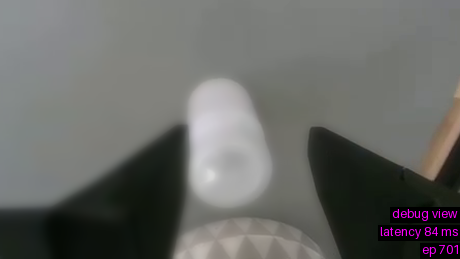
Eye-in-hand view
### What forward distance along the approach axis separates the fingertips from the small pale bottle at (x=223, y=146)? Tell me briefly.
0.9cm.

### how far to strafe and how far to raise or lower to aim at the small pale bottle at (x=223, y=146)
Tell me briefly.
You'd go 0.9cm to the left and 0.8cm down.

